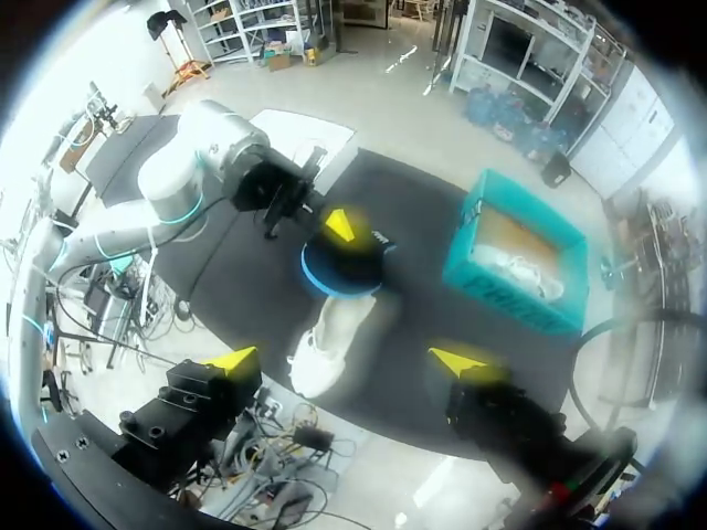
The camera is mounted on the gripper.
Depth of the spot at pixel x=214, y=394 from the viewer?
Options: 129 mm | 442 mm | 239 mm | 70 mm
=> 70 mm
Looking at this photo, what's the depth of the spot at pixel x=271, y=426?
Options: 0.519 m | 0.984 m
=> 0.984 m
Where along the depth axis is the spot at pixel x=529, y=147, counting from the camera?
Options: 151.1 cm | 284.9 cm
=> 151.1 cm
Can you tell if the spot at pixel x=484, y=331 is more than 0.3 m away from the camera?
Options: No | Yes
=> Yes
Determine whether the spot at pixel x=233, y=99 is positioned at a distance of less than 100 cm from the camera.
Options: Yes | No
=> No
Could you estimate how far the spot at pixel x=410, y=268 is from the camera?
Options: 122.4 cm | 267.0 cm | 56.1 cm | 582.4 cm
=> 56.1 cm
